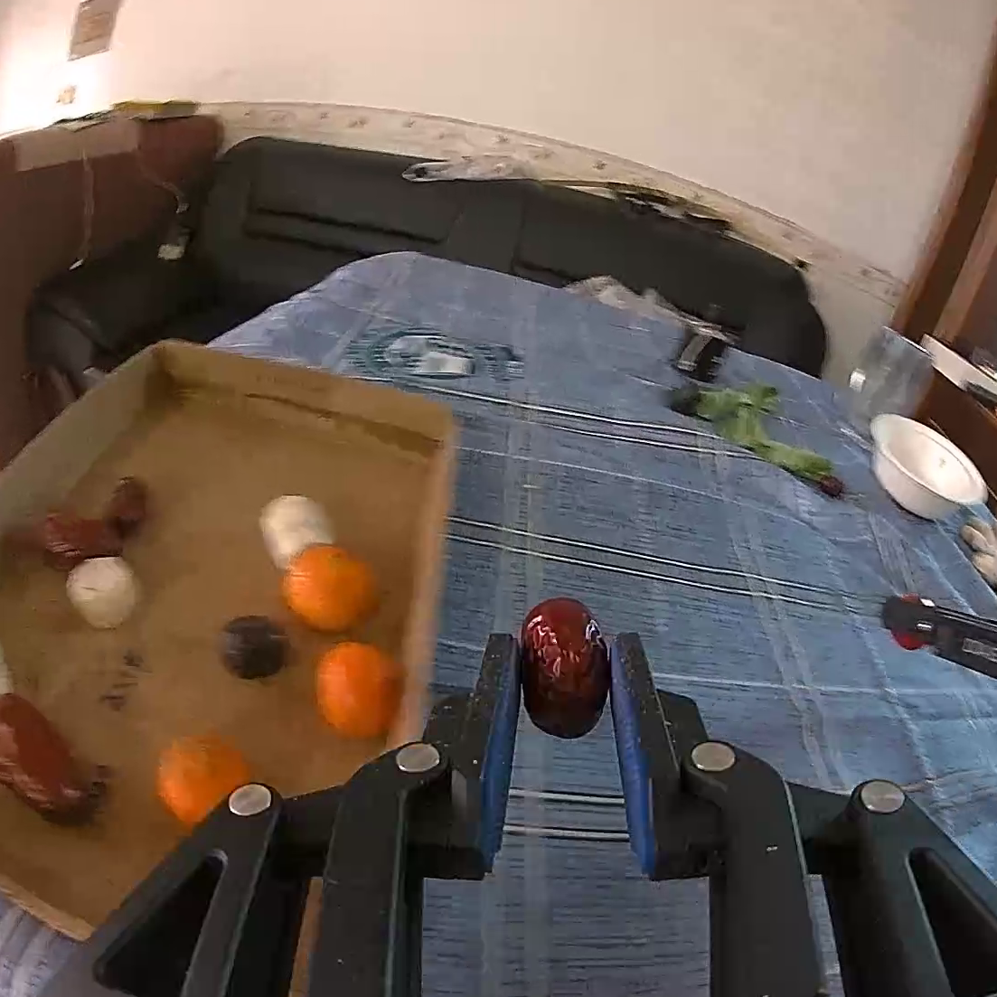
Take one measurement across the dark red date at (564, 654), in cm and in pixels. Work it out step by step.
Actual size ≈ 3.1 cm
Opposite edges: (562, 598), (569, 739)
Size in the image = √((569 - 562)² + (739 - 598)²) = 141 px
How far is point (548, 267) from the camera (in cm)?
130.2
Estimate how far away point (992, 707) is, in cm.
29.4
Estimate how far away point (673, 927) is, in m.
0.152
